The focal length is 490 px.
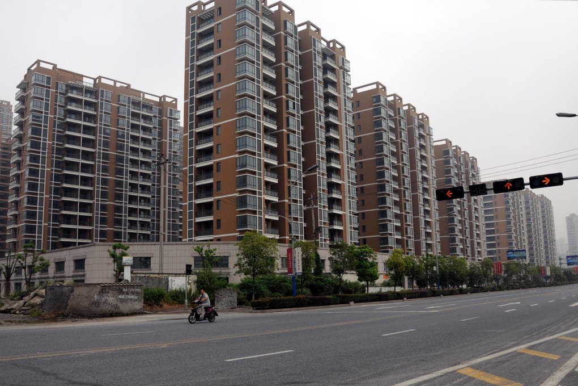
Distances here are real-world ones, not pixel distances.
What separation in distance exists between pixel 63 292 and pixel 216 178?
3978 centimetres

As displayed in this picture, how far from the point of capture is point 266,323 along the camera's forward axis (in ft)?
71.1

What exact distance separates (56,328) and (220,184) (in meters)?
46.1

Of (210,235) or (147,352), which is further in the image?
(210,235)

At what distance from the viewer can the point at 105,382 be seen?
27.0 feet

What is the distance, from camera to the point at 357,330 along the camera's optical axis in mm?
17234

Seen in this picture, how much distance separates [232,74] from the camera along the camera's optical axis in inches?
2704

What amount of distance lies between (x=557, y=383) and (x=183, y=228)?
6497cm

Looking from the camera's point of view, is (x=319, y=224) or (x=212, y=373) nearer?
(x=212, y=373)

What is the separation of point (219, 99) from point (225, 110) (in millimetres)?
2368

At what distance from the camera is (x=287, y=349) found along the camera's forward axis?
1223 cm

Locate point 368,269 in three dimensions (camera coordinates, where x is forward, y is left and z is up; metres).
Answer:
(58.97, -9.56, -9.15)

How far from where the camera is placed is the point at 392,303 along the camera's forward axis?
1852 inches

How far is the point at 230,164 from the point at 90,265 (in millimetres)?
21672

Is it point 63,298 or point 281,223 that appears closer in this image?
point 63,298

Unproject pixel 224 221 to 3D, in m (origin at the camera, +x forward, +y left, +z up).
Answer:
(65.12, 8.60, -3.79)

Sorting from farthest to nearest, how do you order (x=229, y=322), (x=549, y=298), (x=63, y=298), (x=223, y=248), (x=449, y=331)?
(x=223, y=248) → (x=549, y=298) → (x=63, y=298) → (x=229, y=322) → (x=449, y=331)

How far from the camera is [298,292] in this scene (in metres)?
49.0

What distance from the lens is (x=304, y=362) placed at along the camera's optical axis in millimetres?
10234

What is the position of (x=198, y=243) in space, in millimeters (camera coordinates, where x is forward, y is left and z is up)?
(56719, 10439, -5857)

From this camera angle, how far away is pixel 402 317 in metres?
23.2

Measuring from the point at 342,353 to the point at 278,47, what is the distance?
69197 millimetres

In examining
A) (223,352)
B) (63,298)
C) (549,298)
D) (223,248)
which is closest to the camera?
(223,352)
